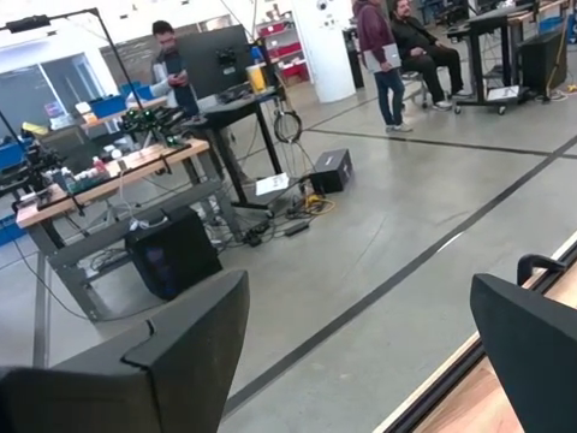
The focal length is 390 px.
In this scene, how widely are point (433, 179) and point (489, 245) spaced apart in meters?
1.061

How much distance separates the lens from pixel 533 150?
9.829 ft

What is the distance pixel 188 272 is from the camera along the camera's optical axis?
2.855m

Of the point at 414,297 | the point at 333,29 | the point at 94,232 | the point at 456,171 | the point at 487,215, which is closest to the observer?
the point at 414,297

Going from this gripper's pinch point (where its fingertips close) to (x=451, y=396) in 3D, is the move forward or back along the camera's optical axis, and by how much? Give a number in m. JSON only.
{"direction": "forward", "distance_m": 0.444}

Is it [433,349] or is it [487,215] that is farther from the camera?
[487,215]

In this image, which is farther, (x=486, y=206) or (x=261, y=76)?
(x=261, y=76)

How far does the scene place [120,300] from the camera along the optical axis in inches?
120.34

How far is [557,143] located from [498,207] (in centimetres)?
107.4

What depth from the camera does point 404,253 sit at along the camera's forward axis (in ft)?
7.866

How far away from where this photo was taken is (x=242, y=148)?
4.648 meters

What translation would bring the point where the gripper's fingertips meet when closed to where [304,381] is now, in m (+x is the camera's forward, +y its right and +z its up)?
(1.681, 0.059, -0.745)

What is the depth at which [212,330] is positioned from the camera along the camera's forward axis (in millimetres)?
82

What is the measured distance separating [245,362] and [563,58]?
14.586 feet

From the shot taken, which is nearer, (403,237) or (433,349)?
(433,349)

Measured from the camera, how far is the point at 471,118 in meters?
4.071

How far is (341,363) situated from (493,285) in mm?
1854

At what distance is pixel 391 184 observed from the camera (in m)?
3.319

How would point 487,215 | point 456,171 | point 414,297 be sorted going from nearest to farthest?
1. point 414,297
2. point 487,215
3. point 456,171

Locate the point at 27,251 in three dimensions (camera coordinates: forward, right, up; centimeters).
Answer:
(466.1, -293.5, -40.4)

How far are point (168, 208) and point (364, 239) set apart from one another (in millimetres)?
1432

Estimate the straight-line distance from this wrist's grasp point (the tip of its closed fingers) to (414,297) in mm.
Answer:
2061

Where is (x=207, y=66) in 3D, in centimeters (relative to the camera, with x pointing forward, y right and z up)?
(299.4, -59.8, 112.3)

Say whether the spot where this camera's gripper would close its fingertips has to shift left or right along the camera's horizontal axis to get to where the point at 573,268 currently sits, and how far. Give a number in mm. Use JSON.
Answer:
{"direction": "right", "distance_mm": 519}

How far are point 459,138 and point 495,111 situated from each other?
0.765 m

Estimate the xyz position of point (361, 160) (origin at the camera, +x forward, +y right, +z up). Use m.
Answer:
(4.016, 0.768, 0.582)

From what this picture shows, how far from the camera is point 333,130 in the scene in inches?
206.27
